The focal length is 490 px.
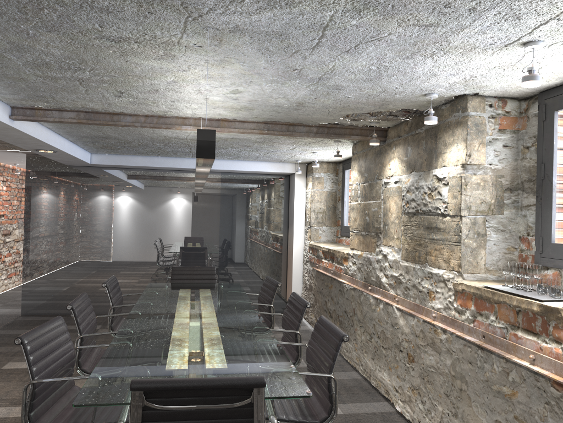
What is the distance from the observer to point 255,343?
268cm

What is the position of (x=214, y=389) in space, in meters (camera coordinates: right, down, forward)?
(-0.24, 0.63, 1.72)

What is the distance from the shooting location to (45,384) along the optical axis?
7.55ft

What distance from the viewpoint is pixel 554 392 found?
206 cm

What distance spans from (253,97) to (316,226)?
359cm

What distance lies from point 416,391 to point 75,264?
5.00m

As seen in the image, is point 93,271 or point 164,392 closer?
point 164,392

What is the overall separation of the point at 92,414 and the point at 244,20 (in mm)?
1917

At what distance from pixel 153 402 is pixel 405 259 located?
2.29 m

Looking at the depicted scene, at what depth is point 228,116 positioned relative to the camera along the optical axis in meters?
3.65

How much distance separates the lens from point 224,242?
22.8 feet

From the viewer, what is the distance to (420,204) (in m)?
3.32

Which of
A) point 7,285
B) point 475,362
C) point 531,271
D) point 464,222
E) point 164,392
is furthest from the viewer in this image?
point 7,285

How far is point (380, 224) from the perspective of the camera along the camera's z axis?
4.03 metres

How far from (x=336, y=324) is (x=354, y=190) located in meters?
1.48

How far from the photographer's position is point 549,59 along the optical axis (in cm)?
219

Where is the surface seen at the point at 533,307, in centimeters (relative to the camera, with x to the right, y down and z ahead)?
(112, 43, 218)

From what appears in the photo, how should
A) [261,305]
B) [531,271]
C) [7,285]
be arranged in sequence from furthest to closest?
[7,285] → [261,305] → [531,271]

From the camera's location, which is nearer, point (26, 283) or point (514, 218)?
point (514, 218)

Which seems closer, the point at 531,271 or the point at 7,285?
the point at 531,271

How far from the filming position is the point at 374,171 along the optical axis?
4230 mm

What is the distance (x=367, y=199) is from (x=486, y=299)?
6.34 ft

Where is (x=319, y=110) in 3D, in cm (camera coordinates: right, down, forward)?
(26, -70, 339)
